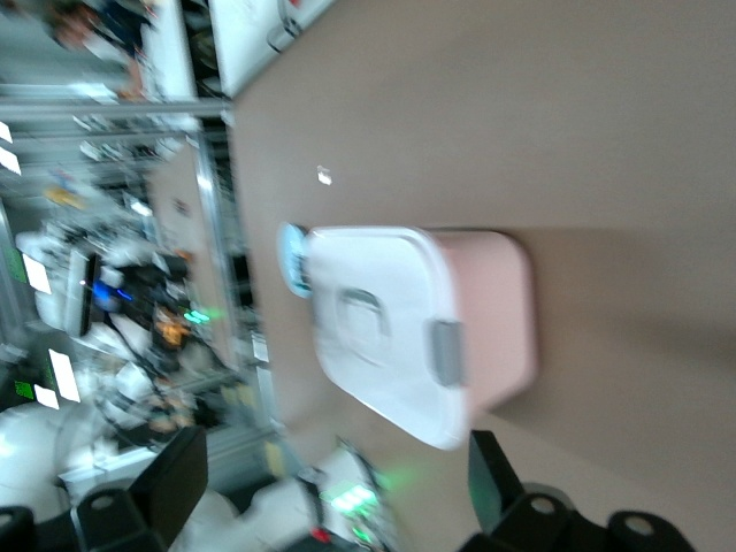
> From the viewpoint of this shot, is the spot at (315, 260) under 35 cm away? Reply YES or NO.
NO.
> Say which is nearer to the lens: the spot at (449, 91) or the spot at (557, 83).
The spot at (557, 83).
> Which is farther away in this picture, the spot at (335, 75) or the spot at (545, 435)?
The spot at (335, 75).
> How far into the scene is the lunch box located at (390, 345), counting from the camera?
50.8 cm.
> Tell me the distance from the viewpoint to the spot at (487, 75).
50.8 cm.
